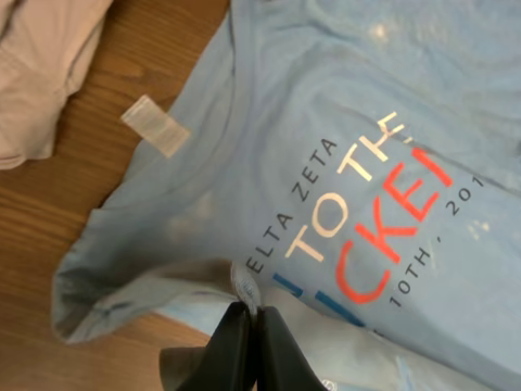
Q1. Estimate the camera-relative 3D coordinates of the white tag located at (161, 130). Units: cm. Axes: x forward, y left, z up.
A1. (27.1, 7.2, 5.0)

